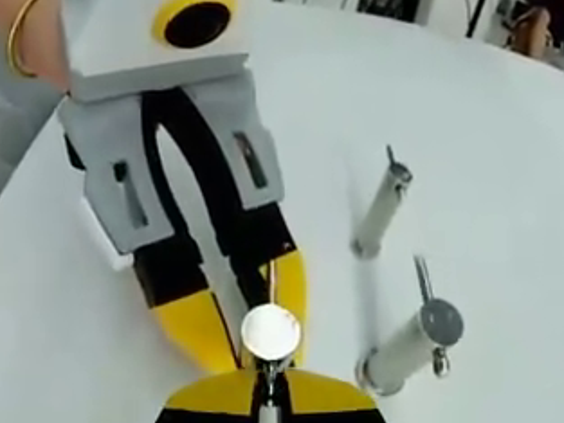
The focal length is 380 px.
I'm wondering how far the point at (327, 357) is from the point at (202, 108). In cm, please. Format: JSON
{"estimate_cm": 13}

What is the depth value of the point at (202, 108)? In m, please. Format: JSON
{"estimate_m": 0.15}

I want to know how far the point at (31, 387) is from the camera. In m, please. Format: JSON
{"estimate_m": 0.14}

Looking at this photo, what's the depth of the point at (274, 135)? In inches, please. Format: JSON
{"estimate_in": 11}

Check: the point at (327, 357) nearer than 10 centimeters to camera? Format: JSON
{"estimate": false}

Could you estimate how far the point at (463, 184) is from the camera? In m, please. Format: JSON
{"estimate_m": 0.28}

